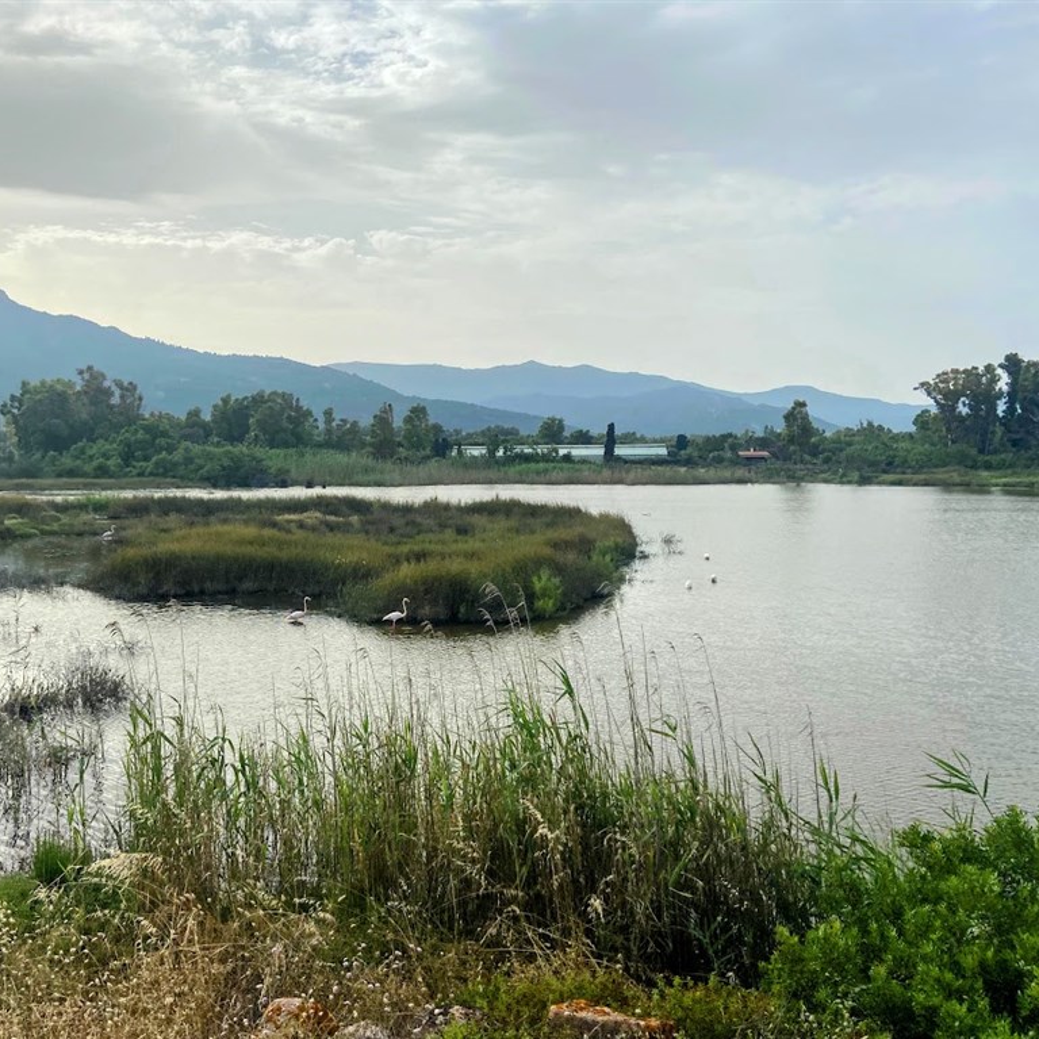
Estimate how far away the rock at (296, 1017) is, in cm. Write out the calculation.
Opposite edges: (259, 1024), (336, 1023)
Actual size ≈ 31.2 cm
Size in pixels = sqrt((336 - 259)^2 + (1024 - 1023)^2) = 77 px
Focal length ≈ 1030 px
Distance from the camera = focal length * actual size / size in pixels = 1030 * 31.2 / 77 = 417.4 cm
